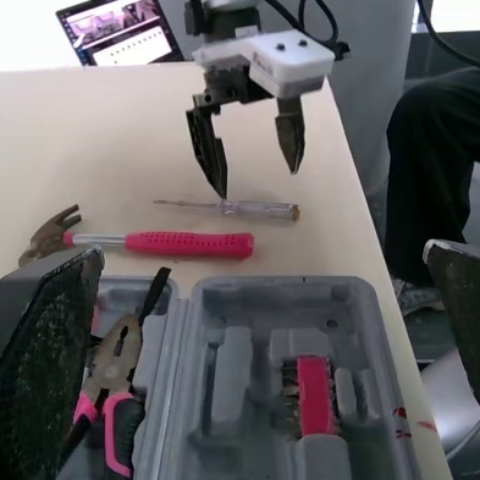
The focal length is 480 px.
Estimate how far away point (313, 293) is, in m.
0.31
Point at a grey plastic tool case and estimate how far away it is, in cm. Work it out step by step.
Position in the image: (219, 440)
Opposite edges: (136, 389), (398, 389)
Apparent size = 398 - 136 = 262 px
True size ≈ 13.9 cm
Distance from the camera = focal length · true size / apparent size = 480 · 13.9 / 262 = 25.5 cm
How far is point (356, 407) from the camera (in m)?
0.24
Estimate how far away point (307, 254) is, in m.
0.36
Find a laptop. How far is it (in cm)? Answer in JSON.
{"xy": [119, 28], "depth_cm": 99.9}
